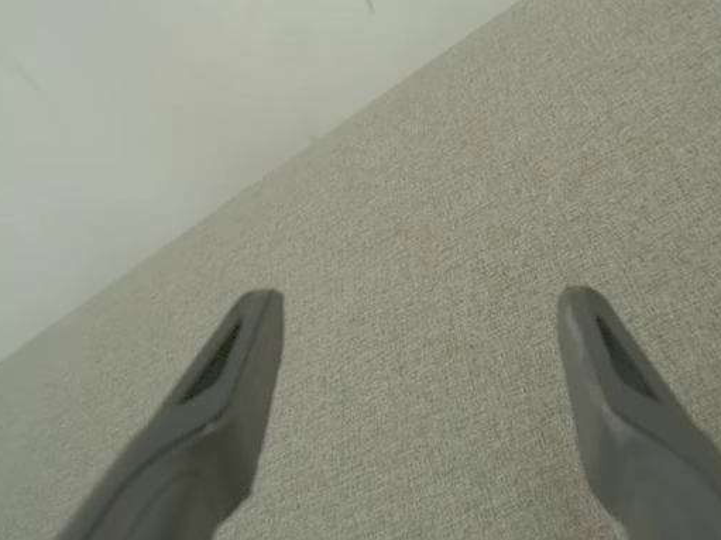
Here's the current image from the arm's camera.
[request] Quick one: the point at column 716, row 164 nearer the lens than the point at column 336, row 35? True or false?
[reply] true
[request] Quick one: the point at column 532, row 224 nearer the lens than the point at column 30, row 241? True or false?
[reply] true
[request] Quick one: the point at column 147, row 137 nearer the lens than the point at column 508, row 523? True or false?
[reply] false
[request] What's the camera depth reading for the point at column 28, row 193? Use a full sentence.
[reply] The depth of the point at column 28, row 193 is 672 mm.
[request] For the log: distance between the point at column 28, row 193 and the point at column 147, row 137? Use a full sentence.
[reply] The actual distance between the point at column 28, row 193 and the point at column 147, row 137 is close to 134 mm.
[request] Measure the point at column 336, row 35 to the point at column 716, row 164, straight line. Use a full sentence.
[reply] The segment joining the point at column 336, row 35 and the point at column 716, row 164 has a length of 408 mm.
[request] Any idea how far the point at column 532, row 224 is from the point at column 508, row 523? Use a full sentence.
[reply] A string stretched from the point at column 532, row 224 to the point at column 508, row 523 would measure 103 mm.
